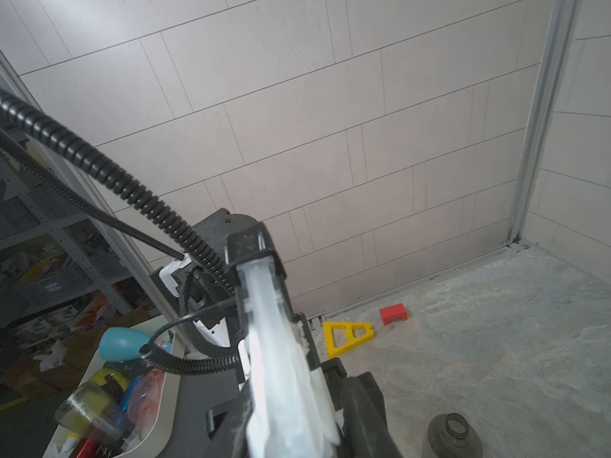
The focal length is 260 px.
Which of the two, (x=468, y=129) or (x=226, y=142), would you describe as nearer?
(x=226, y=142)

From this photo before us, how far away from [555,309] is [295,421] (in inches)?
30.34

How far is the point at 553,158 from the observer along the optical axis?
64.4 centimetres

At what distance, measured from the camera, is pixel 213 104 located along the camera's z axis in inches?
19.94

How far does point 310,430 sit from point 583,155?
0.825m

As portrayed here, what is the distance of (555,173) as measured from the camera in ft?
2.137

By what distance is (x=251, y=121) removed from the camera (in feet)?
1.745

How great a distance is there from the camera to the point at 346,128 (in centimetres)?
57.6

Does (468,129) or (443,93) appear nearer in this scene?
(443,93)

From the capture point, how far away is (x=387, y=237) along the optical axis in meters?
0.727

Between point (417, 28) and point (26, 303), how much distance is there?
264.7 cm

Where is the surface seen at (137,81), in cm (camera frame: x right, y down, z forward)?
(-30.1, -24.4, 46.7)

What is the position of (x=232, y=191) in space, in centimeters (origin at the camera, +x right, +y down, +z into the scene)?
(-16.6, -7.7, 58.4)

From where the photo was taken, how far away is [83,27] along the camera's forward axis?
424 millimetres

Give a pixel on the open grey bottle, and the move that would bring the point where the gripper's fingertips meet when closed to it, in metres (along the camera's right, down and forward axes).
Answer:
(452,436), offset (0.203, 0.209, 0.248)

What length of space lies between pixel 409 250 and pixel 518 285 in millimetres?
265

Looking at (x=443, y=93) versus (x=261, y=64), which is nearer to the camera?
(x=261, y=64)

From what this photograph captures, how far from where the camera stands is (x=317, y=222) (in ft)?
2.174
